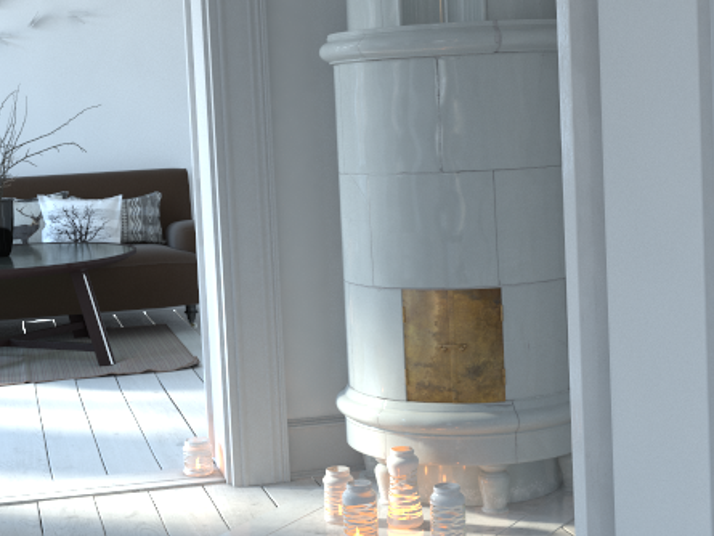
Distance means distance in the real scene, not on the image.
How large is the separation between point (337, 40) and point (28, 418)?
2270 mm

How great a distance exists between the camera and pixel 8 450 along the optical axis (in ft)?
16.2

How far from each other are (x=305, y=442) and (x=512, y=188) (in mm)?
1106

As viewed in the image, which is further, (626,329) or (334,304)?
(334,304)

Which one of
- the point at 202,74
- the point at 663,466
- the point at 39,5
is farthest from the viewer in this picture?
the point at 39,5

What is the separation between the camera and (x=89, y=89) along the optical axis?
805 cm

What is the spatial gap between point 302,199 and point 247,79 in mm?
411

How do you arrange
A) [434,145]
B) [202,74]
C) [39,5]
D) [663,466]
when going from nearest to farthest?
[663,466] → [434,145] → [202,74] → [39,5]

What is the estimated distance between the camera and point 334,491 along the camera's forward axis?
390cm

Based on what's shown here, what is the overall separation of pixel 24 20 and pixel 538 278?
16.0 feet

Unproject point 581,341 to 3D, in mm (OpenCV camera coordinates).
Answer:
(254, 82, 1635)

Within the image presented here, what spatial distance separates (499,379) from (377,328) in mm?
367

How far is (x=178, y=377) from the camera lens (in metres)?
6.16

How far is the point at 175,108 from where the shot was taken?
26.9ft

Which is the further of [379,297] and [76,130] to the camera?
[76,130]

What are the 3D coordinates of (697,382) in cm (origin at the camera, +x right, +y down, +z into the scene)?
(33, 11, 140)

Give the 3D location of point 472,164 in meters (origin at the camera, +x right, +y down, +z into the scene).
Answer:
(0.31, -0.28, 3.83)

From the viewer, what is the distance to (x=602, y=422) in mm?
1653

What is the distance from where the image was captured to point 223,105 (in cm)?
422

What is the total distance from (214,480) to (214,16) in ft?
4.64

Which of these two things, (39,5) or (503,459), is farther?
(39,5)

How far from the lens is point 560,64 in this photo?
162 centimetres

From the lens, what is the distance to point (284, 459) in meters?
4.37
